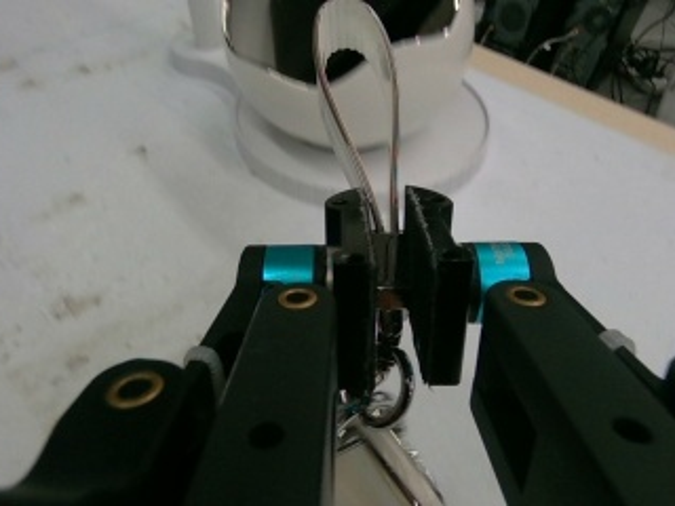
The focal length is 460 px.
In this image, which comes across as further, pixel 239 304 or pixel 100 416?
pixel 239 304

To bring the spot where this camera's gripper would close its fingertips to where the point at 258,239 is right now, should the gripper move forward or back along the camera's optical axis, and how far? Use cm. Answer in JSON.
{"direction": "forward", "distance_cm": 12.8}

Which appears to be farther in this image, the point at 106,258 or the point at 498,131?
the point at 498,131

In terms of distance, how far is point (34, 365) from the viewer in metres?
0.191

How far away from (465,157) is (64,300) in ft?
0.739

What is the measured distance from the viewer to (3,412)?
7.03 inches

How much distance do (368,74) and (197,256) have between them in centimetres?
12.0

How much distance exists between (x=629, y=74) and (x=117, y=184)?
6.177 feet

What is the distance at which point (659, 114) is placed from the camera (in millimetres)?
1392

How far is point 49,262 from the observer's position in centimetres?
22.7

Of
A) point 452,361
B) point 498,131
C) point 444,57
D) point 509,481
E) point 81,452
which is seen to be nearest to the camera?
point 81,452

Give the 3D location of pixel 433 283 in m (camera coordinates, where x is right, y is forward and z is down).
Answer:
(0.019, 0.088, 0.006)

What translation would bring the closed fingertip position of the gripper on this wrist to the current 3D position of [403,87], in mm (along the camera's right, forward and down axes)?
(20, 101, -84)

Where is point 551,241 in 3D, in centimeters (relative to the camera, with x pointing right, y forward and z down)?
(11.7, 24.7, -0.6)

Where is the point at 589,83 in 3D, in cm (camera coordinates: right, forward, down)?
(83.5, 148.8, -56.2)

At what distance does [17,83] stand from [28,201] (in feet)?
0.456

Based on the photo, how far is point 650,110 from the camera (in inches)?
58.52

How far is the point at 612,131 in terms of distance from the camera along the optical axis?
0.317 metres

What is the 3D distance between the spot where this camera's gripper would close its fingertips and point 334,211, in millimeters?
20

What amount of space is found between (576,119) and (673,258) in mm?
130

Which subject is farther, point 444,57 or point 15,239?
point 15,239

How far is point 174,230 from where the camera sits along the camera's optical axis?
243 mm

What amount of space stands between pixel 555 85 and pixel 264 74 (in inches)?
11.07

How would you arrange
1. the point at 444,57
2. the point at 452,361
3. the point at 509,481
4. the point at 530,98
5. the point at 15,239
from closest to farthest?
1. the point at 509,481
2. the point at 452,361
3. the point at 444,57
4. the point at 15,239
5. the point at 530,98

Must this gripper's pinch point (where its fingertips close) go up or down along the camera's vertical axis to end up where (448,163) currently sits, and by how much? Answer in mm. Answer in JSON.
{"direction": "up", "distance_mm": 59}

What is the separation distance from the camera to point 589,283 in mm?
229

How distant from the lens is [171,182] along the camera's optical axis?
0.879ft
